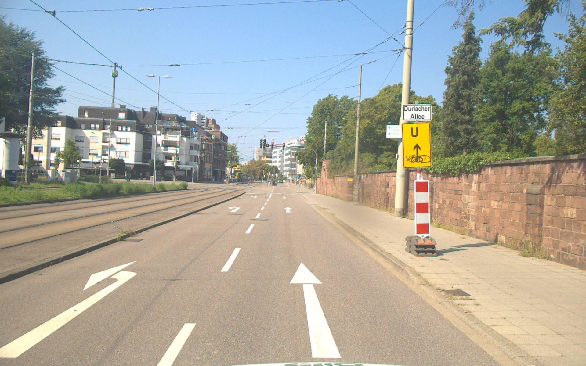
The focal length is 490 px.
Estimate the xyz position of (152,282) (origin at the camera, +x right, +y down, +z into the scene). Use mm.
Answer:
(-2119, 1430, 7195)

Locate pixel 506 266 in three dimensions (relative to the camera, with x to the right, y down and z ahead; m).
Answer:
(3.62, 1.43, 8.57)

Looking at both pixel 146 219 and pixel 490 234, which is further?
pixel 146 219

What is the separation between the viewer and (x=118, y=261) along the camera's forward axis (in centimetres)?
897

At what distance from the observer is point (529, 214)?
10.4m

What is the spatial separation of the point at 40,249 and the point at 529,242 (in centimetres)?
1004

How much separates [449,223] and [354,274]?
8.50 metres

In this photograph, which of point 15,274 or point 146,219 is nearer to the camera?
point 15,274

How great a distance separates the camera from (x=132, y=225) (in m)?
15.1

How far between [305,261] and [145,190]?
3271 centimetres

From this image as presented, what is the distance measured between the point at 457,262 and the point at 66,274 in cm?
671

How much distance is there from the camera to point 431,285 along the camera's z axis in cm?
706

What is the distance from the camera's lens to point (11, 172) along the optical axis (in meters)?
39.3

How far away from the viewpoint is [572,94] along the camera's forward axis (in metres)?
15.7

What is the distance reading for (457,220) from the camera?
1476 cm

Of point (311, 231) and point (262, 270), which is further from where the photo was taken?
point (311, 231)

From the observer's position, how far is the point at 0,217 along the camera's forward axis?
1614cm

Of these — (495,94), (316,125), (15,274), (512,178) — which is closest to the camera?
(15,274)

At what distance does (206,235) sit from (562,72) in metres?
12.5

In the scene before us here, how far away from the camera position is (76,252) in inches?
379

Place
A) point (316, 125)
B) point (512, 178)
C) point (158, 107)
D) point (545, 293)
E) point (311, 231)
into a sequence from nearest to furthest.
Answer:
1. point (545, 293)
2. point (512, 178)
3. point (311, 231)
4. point (158, 107)
5. point (316, 125)

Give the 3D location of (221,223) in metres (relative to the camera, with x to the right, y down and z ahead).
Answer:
(-2.75, 1.47, 17.69)

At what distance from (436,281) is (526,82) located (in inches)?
2040
